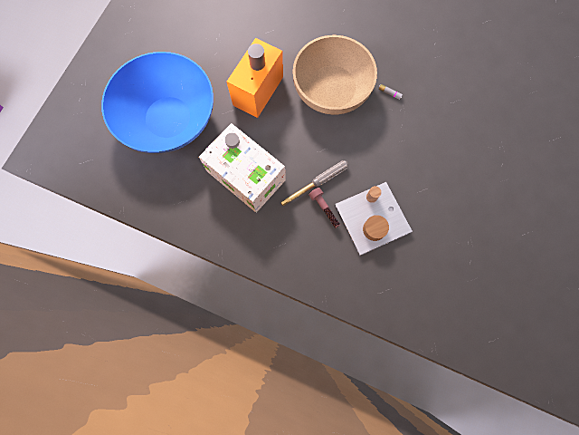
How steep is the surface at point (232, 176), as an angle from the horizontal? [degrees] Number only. 1
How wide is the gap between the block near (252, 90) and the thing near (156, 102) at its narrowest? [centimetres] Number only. 3
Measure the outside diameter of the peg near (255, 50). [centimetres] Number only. 3
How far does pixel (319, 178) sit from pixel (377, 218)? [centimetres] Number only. 12
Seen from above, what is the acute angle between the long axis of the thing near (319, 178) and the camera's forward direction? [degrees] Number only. 57
